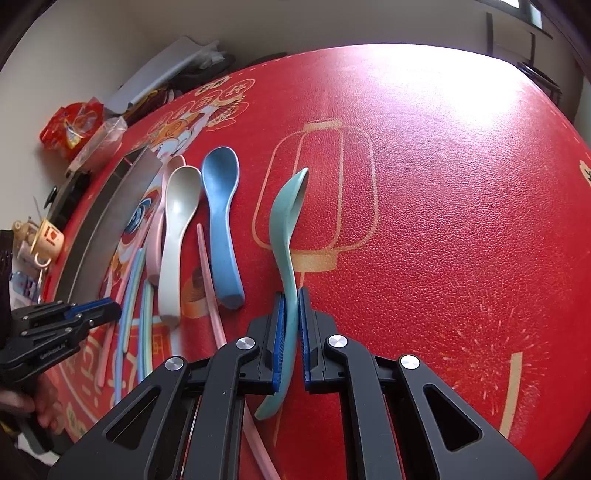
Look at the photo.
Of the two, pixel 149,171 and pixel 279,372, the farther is pixel 149,171.
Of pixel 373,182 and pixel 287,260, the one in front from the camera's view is pixel 287,260.
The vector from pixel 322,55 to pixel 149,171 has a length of 36.1 centimetres.
